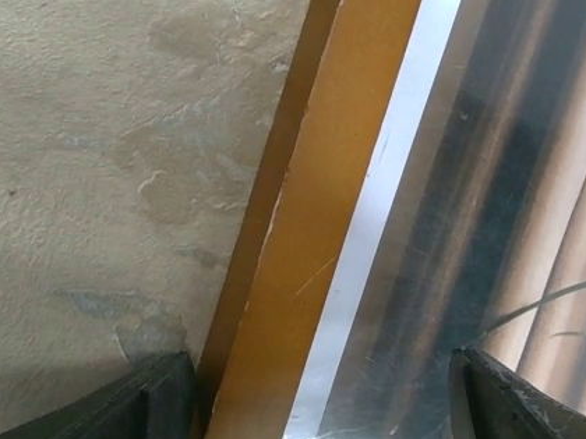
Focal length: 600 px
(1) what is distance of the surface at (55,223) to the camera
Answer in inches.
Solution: 5.3 in.
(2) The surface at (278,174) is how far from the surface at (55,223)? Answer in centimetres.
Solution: 5.2 cm.
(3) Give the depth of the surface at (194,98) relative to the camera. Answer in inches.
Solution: 5.6 in.
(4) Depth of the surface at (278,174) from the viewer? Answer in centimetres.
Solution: 15.1 cm.
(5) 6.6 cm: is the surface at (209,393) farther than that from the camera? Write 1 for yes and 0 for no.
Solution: 1
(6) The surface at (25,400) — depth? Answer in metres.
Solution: 0.137 m.
